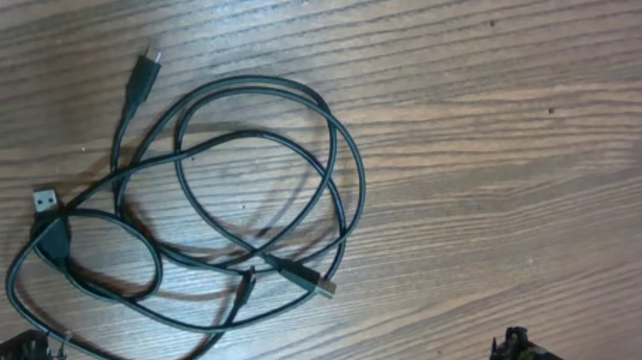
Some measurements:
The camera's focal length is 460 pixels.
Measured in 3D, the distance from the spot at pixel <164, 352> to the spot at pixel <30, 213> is 13.2 centimeters.
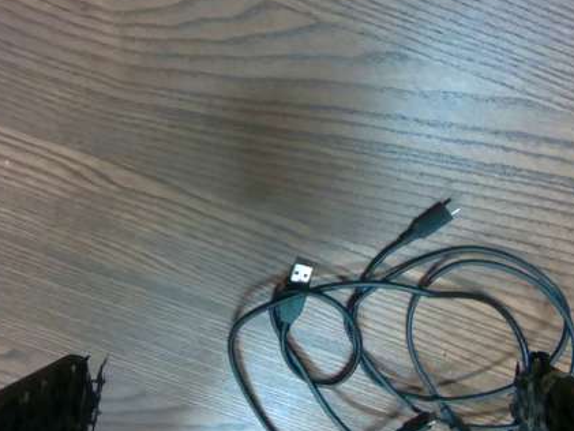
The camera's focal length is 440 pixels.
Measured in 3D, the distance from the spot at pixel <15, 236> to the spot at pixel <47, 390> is 27.0 centimeters.
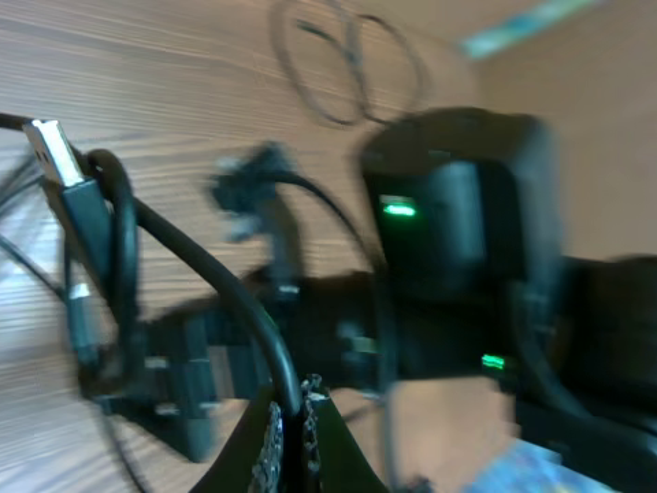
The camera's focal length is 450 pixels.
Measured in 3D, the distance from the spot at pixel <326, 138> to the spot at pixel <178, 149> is 23.2 centimeters.
